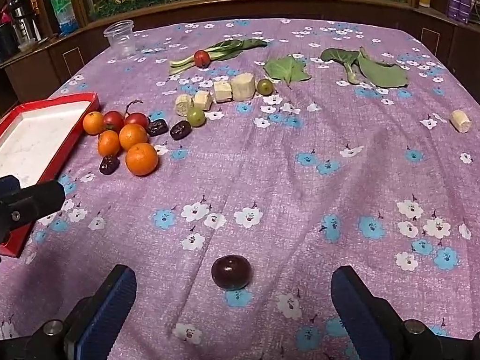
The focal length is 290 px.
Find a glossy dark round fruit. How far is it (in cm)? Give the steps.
Location: (231, 270)
Endpoints: (211, 272), (251, 272)
Apparent size = 251 - 211 = 40 px
Physical size ≈ 2.9 cm
Distance = focal length * physical size / apparent size = 290 * 2.9 / 40 = 21.0 cm
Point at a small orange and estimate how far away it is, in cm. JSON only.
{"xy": [141, 158], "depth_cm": 29.2}
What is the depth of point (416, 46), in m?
0.53
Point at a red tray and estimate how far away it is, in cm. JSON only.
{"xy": [55, 121], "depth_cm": 42.1}
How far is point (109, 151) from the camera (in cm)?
32.6
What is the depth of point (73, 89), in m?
0.52
